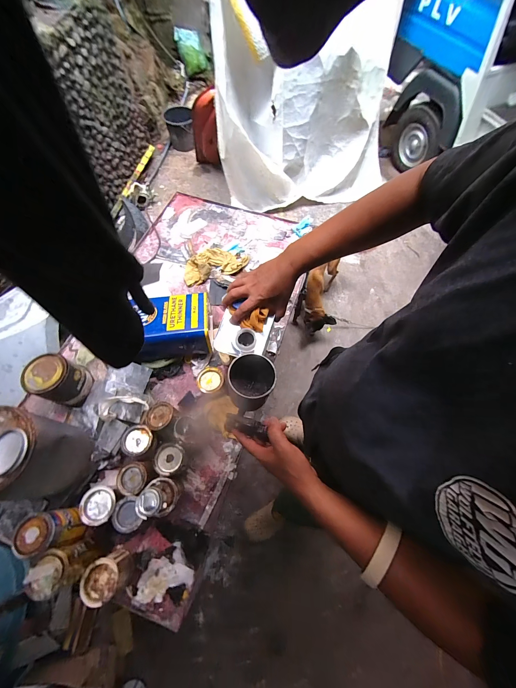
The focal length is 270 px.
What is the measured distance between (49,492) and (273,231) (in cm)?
102.7

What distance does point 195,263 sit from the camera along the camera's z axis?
0.93m

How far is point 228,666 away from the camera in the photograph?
102.1 centimetres

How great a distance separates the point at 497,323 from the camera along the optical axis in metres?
0.21

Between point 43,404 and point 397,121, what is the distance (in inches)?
112.04

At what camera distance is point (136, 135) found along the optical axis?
2207 mm

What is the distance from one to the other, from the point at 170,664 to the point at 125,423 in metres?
1.08

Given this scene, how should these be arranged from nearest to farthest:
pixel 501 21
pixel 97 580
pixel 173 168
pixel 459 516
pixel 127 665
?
pixel 459 516
pixel 97 580
pixel 127 665
pixel 501 21
pixel 173 168

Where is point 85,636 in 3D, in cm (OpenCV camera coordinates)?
(-66.1, 111.9, 101.7)

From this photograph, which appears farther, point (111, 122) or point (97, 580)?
point (111, 122)

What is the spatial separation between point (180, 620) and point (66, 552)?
0.27 metres

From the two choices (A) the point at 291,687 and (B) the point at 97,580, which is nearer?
(B) the point at 97,580

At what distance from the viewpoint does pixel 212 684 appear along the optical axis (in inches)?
39.21

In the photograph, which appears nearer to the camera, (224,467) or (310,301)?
(224,467)

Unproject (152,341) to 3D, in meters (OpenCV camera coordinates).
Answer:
(-0.281, -0.007, 0.710)

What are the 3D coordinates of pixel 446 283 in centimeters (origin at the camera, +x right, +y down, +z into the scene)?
(19.2, -6.2, 27.2)

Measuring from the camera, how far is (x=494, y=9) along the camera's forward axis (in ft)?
4.88

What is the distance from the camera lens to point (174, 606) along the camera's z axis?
1.827ft

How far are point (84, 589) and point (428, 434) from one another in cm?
68.4

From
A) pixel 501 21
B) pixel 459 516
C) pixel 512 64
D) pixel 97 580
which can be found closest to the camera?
pixel 459 516

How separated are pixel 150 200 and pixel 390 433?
2.42m

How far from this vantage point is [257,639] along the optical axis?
1.07 m

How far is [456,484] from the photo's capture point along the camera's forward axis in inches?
9.18
